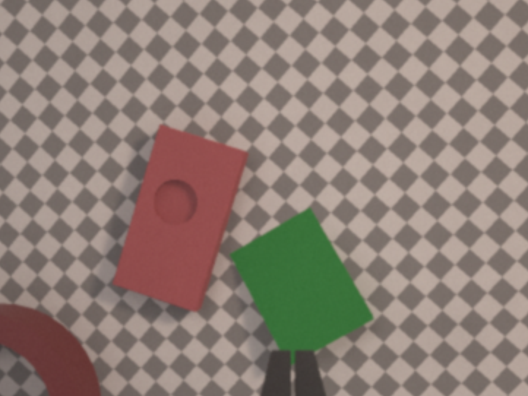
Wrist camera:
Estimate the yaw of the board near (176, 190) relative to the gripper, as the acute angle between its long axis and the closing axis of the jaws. Approximately 72 deg
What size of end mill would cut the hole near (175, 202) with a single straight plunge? Approximately 21 millimeters
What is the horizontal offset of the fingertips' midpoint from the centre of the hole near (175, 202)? Approximately 81 millimeters
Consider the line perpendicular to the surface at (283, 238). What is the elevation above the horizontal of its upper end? Approximately 77 deg
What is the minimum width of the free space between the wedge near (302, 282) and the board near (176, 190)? Approximately 5 millimeters
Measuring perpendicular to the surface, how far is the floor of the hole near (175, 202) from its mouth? Approximately 3 millimeters
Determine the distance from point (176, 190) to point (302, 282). Approximately 75 millimeters
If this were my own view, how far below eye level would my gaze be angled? Approximately 83 deg
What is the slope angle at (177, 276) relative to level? Approximately 0 deg
